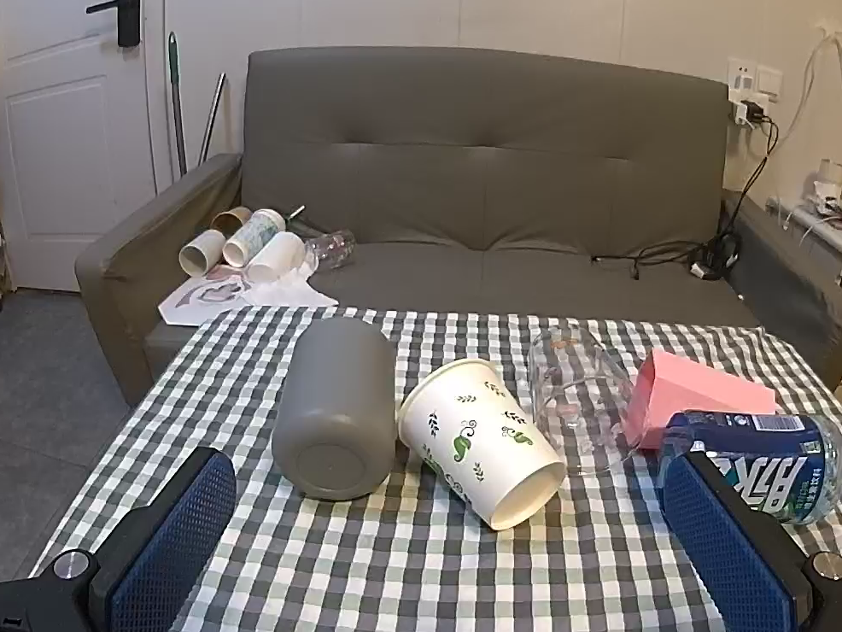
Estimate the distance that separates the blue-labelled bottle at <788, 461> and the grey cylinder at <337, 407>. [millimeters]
250
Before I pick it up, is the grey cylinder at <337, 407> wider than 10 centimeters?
no
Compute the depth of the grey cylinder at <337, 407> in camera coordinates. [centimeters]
27.0
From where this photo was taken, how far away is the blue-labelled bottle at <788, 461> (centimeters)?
23.7
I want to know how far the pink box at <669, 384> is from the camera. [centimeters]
30.9
